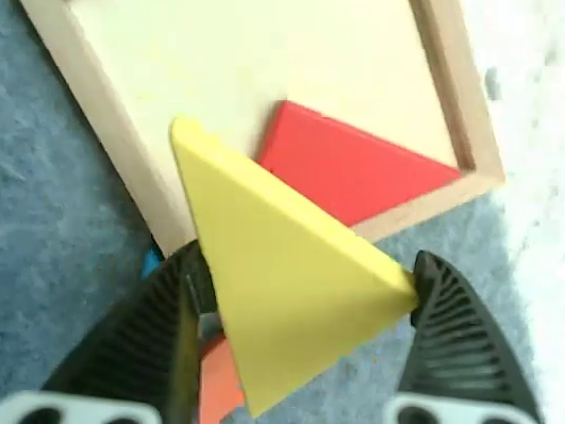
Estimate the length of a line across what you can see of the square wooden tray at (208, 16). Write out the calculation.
Actual span ≈ 12.1 cm
Edges: (89, 122), (461, 21)
Span in the image = √((461 − 89)² + (122 − 21)²) = 385 px
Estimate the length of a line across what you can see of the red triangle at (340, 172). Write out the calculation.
Actual span ≈ 5.5 cm
Edges: (264, 141), (409, 200)
Span in the image = √((409 − 264)² + (200 − 141)²) = 157 px
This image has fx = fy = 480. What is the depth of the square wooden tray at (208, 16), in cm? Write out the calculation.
Distance from the camera = focal length × actual span / span in the image = 480 × 12.1 / 385 = 15.1 cm
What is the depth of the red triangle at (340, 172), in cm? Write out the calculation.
Distance from the camera = focal length × actual span / span in the image = 480 × 5.5 / 157 = 16.8 cm
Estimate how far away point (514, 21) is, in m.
0.165
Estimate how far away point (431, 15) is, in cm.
15.2
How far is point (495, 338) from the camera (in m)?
0.089
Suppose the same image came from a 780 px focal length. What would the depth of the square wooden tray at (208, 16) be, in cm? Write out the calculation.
Distance from the camera = focal length × actual span / span in the image = 780 × 12.1 / 385 = 24.5 cm
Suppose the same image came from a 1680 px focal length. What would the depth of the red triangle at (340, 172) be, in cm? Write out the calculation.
Distance from the camera = focal length × actual span / span in the image = 1680 × 5.5 / 157 = 58.9 cm
